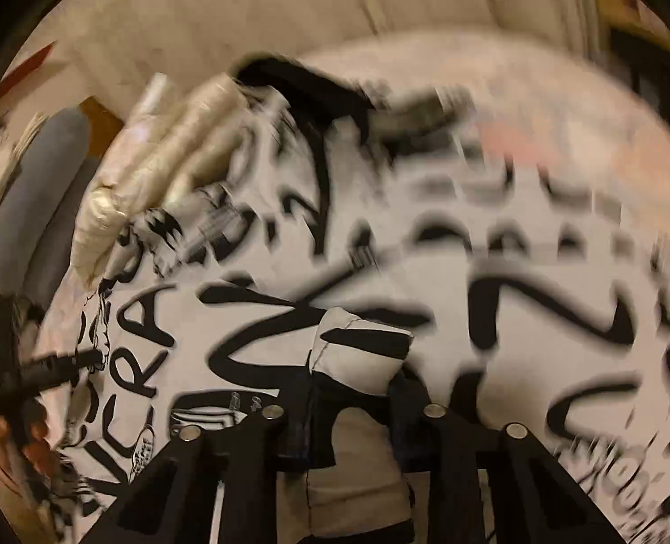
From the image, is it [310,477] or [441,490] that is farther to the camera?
[310,477]

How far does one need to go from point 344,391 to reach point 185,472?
66 mm

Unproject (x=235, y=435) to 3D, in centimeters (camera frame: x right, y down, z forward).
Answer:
(-3.0, 4.7, 6.6)

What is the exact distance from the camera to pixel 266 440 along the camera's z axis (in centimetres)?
6.6

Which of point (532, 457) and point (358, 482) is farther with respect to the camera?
point (358, 482)

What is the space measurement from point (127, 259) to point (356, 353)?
13.15 inches

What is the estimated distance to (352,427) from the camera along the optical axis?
85 mm

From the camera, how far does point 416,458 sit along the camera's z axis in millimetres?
61

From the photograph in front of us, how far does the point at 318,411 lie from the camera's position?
88 mm

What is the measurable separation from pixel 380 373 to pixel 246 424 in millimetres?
53

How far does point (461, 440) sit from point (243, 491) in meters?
0.06

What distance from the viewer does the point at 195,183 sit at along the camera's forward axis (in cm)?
31.7

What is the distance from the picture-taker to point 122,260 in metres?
0.28

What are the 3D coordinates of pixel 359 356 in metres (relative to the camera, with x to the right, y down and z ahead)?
(0.009, 0.032, 0.102)

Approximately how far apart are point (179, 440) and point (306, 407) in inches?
1.71

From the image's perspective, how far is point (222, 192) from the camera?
0.28 m

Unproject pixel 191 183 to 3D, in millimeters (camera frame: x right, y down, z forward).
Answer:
(-190, -118, 314)

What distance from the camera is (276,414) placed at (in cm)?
7.7

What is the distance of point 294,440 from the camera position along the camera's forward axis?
6.9 centimetres

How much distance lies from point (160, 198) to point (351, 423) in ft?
1.22
